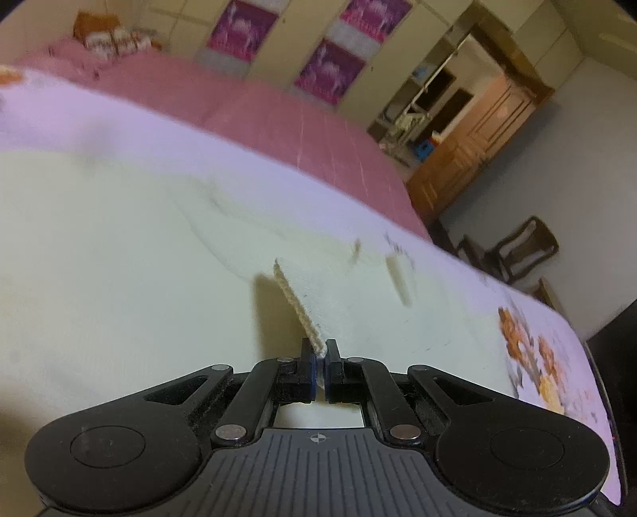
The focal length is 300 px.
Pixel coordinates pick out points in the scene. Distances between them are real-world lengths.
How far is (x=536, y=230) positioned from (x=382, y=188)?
5.825ft

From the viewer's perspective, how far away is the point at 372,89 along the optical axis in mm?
2026

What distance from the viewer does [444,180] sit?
2.90 m

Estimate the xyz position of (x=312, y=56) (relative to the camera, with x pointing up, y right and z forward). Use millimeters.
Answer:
(1621, -37, 1766)

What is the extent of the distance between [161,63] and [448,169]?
2.88 meters

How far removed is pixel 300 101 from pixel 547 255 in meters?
2.19

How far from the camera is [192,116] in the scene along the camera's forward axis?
33.41 inches

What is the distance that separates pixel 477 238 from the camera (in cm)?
260.2

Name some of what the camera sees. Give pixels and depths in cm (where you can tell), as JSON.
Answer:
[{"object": "lilac floral bedspread", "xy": [538, 338]}, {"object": "dark chair", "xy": [518, 247], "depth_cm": 215.3}, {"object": "wooden door", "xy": [478, 139], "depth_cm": 255.3}, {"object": "cream knitted sweater", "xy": [120, 259]}, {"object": "pink bed", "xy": [299, 127], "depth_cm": 118.9}]

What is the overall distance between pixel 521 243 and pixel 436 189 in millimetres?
1183

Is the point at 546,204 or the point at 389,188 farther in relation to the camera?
the point at 546,204

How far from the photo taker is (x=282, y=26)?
1543 millimetres

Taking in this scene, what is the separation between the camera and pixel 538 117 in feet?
6.87

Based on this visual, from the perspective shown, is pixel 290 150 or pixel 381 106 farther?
pixel 381 106

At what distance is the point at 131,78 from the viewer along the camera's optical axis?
32.86 inches

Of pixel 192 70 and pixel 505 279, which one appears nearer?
pixel 192 70

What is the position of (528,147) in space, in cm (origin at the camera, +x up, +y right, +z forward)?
(127.3, 210.4, 220.3)

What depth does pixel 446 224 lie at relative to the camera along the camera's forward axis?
3031mm
